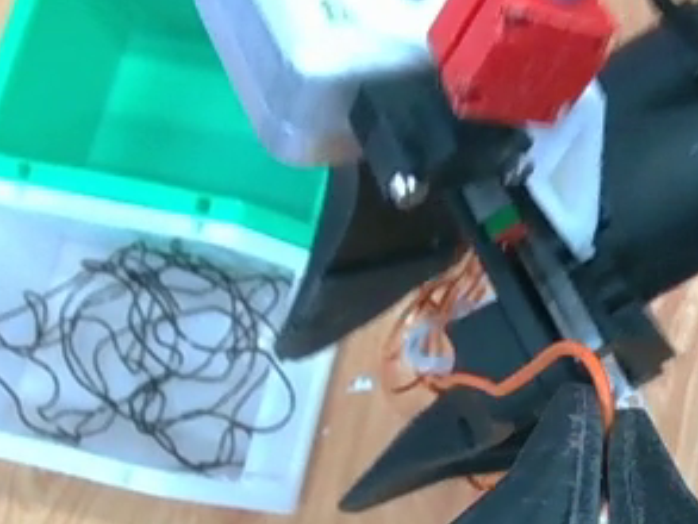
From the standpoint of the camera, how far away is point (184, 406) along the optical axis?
21.53 inches

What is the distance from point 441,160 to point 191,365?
16.25 inches

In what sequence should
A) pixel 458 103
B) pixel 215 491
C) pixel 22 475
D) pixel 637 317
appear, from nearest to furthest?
pixel 458 103 → pixel 637 317 → pixel 215 491 → pixel 22 475

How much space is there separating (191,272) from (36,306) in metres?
0.08

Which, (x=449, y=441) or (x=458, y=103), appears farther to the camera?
(x=449, y=441)

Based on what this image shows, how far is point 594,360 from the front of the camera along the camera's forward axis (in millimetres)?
186

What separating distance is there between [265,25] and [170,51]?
0.46m

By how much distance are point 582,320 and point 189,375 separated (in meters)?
0.38

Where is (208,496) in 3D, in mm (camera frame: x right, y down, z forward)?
(-58, 102, 473)

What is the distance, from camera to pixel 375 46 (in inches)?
5.94

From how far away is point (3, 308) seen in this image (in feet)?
1.81

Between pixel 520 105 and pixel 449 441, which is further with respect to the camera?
pixel 449 441

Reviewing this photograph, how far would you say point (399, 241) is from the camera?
271 mm

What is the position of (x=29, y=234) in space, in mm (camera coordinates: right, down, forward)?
(-149, -13, 554)

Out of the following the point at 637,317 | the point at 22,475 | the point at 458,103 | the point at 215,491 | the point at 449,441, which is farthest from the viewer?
the point at 22,475

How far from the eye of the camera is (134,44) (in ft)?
2.00

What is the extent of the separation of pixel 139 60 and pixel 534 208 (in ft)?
1.48

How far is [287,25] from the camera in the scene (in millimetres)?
153

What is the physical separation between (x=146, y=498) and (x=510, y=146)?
0.42m

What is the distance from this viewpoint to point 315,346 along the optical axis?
307 millimetres

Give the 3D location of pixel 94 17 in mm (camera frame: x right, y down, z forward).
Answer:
(-126, -125, 582)

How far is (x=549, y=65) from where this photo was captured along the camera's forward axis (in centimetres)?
14.5

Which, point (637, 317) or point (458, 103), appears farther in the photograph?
point (637, 317)
